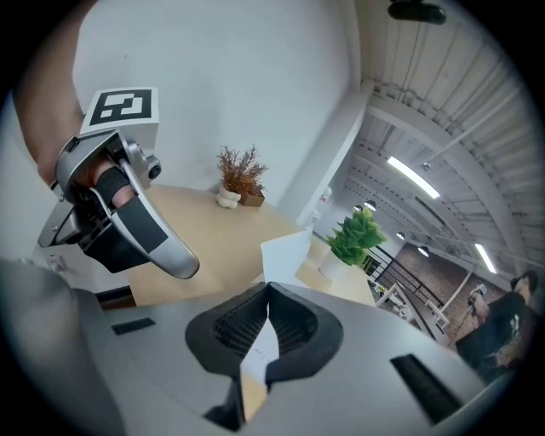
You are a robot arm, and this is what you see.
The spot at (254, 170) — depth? Approximately 52.3 cm
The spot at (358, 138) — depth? Approximately 250.9 cm
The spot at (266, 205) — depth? Approximately 104.4 cm
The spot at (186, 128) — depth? Approximately 38.9 cm
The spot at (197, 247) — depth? Approximately 27.8 cm
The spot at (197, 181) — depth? Approximately 57.6 cm
